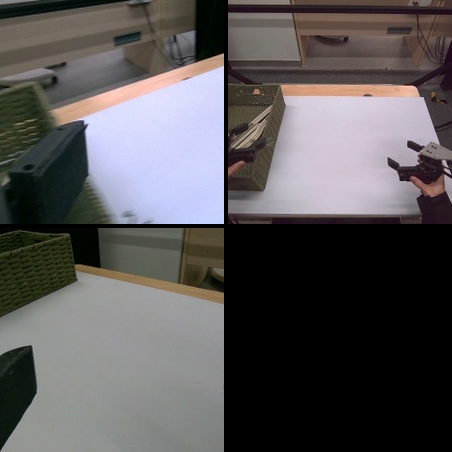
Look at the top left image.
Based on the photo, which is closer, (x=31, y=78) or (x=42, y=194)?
(x=42, y=194)

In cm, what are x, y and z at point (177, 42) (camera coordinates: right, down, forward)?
(56.5, -60.2, 202.7)

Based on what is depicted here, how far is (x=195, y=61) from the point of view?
64.69 inches

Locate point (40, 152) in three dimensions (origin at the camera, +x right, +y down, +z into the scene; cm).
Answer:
(-2.1, 1.2, 7.6)

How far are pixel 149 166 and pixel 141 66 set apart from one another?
6.063 ft

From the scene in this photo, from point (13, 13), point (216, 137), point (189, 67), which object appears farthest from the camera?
point (13, 13)

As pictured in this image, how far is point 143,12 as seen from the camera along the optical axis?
1622 millimetres

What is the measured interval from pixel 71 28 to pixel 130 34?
408 mm

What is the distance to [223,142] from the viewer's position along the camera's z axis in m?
0.374

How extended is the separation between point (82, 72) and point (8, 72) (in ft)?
2.618

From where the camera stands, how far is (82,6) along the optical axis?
3.607 feet

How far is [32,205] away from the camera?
6.7 centimetres

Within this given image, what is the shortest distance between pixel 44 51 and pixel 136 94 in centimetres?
104.4

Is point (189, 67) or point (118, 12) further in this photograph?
point (118, 12)

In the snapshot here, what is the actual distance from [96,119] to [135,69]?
1686mm

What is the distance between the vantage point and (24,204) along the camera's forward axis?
68 millimetres

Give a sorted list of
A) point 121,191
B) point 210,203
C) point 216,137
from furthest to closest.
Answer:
point 216,137, point 121,191, point 210,203

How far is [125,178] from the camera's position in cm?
34.4

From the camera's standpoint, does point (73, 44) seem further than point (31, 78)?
No

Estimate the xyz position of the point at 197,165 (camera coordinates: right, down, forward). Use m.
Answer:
(0.129, 0.080, 0.342)

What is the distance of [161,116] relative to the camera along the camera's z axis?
45.7 cm

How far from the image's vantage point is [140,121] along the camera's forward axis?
452 mm

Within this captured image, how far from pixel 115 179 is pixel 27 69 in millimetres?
1278
